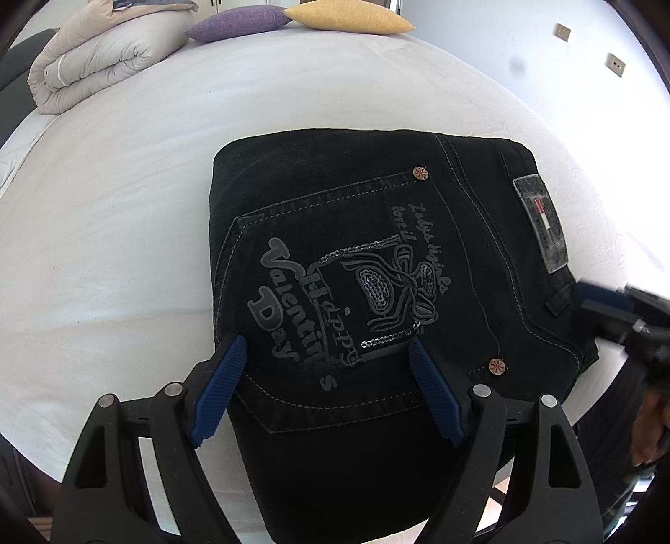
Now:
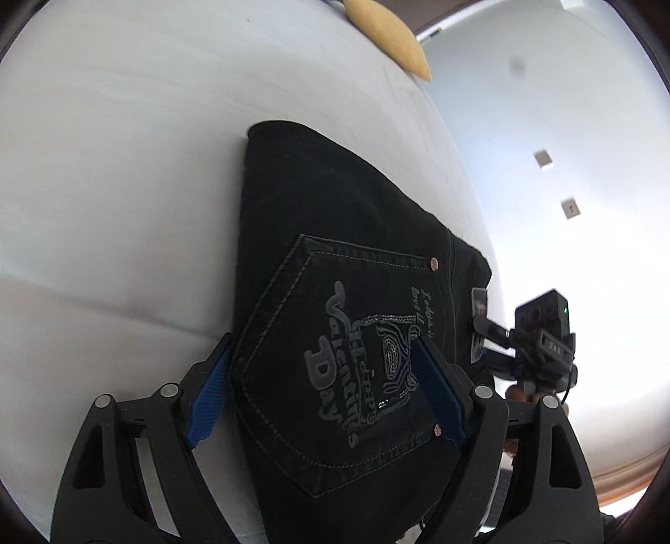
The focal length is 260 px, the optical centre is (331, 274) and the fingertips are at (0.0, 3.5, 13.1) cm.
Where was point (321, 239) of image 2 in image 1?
[252, 213]
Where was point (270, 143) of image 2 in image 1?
[216, 168]
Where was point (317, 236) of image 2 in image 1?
[248, 212]
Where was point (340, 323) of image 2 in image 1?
[287, 271]
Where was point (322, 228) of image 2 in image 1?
[256, 203]
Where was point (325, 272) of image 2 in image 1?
[258, 236]
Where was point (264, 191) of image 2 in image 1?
[212, 202]
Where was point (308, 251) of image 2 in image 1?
[240, 227]
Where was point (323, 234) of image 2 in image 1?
[255, 208]
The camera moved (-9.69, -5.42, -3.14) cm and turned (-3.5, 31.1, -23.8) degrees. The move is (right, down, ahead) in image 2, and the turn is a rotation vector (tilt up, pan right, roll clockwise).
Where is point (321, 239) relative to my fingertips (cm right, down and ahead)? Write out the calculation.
In image 1: (252, 213)
Lens distortion: small
Without the rotation = (252, 213) rotated by (3.5, -31.1, 23.8) degrees = (101, 95)
Disparity in x = 101 - 321 = -220 px
Pixels from centre = 101 - 331 = -230 px
Depth = (focal length · move right - pixels from centre · move ahead) / disparity = (260 · (-9.69) - (-230) · (-3.14)) / (-220) = (-2519.4 - 722.2) / (-220) = -3241.6 / (-220) = 14.7 cm
Right of the camera = (x - centre x) · depth / focal length = (321 - 331) · 14.7 / 260 = -0.6 cm
Down from the camera = (y - centre y) · depth / focal length = (239 - 274) · 14.7 / 260 = -2.0 cm
From the fingertips = (right, down, depth) - fingertips = (-0.6, -2.0, 14.7) - (0.0, 3.5, 13.1) = (-0.6, -5.5, 1.6) cm
Is that point where the fingertips would close? no
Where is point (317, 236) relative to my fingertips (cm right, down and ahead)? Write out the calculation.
In image 1: (248, 212)
Lens distortion: small
Without the rotation = (248, 212) rotated by (3.5, -31.1, 23.8) degrees = (95, 89)
Disparity in x = 95 - 317 = -222 px
Pixels from centre = 95 - 331 = -236 px
Depth = (focal length · move right - pixels from centre · move ahead) / disparity = (260 · (-9.69) - (-236) · (-3.14)) / (-222) = (-2519.4 - 741.04) / (-222) = -3260.44 / (-222) = 14.7 cm
Right of the camera = (x - centre x) · depth / focal length = (317 - 331) · 14.7 / 260 = -0.8 cm
Down from the camera = (y - centre y) · depth / focal length = (236 - 274) · 14.7 / 260 = -2.1 cm
From the fingertips = (right, down, depth) - fingertips = (-0.8, -2.1, 14.7) - (0.0, 3.5, 13.1) = (-0.8, -5.6, 1.6) cm
Is that point where the fingertips would close? no
